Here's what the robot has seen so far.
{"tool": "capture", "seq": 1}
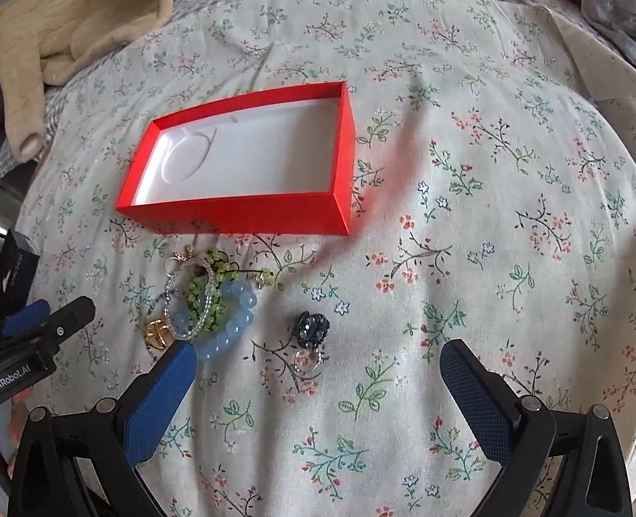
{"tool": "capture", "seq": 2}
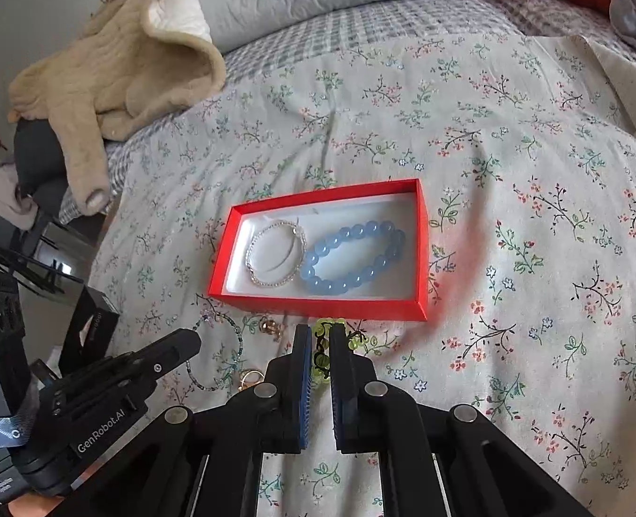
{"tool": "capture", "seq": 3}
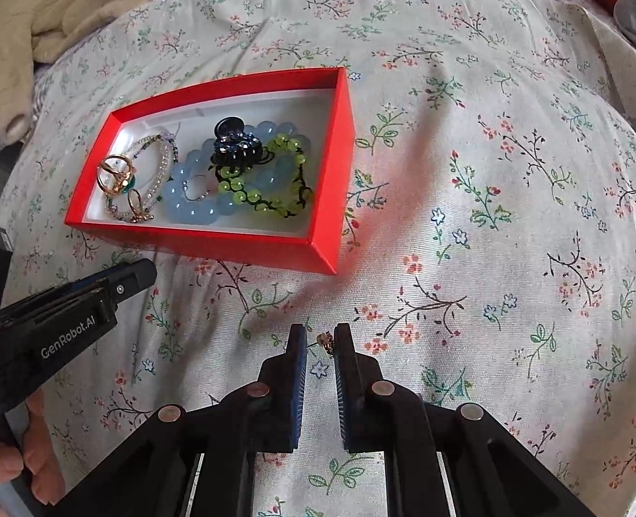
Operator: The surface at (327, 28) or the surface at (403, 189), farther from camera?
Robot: the surface at (327, 28)
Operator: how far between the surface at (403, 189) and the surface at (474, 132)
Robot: about 7.1 centimetres
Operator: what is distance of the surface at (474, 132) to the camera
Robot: about 15.9 centimetres
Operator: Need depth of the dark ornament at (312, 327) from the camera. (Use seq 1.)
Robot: about 17.4 centimetres
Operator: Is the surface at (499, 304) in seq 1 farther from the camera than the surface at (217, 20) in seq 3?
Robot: no
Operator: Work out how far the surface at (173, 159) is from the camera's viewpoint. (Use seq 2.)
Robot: about 53.0 centimetres
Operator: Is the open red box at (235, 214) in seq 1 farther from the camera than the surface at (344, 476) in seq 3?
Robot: yes
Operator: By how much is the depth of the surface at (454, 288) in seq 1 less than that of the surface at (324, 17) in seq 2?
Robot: 32.2 centimetres
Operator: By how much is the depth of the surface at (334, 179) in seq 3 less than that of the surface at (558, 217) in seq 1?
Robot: 4.7 centimetres
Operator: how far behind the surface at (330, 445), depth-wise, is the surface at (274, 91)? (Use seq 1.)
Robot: about 3.0 centimetres
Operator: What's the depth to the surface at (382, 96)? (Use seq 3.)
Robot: about 17.8 centimetres
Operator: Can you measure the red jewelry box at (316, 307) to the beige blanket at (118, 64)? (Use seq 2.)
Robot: about 103.6 centimetres
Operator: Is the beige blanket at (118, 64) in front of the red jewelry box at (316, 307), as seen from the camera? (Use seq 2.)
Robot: no
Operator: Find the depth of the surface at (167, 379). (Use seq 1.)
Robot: about 8.1 centimetres
